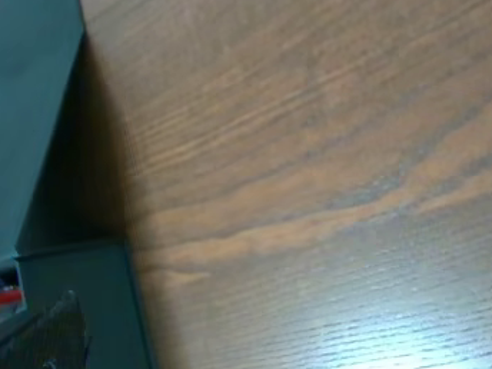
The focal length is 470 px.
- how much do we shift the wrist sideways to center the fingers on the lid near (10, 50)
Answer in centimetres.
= left: 25.9
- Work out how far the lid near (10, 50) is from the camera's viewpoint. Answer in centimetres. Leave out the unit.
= 40.3
